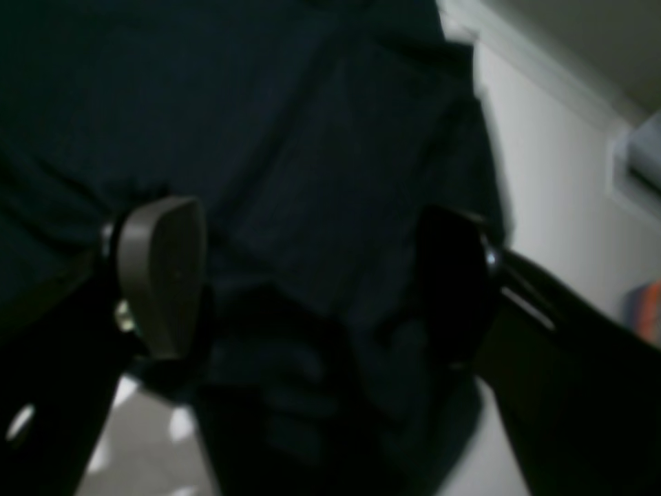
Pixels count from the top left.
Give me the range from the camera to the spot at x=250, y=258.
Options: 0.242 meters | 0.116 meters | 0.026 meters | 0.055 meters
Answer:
0.242 meters
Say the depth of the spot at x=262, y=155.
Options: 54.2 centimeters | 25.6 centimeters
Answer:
25.6 centimeters
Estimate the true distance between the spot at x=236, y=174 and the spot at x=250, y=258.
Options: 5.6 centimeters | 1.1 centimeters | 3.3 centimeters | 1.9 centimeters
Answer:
5.6 centimeters
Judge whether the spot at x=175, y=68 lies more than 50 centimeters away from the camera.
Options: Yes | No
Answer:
No
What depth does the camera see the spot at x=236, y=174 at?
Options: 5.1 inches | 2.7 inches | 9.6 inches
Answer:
9.6 inches
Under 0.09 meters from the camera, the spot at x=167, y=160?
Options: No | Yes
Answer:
No
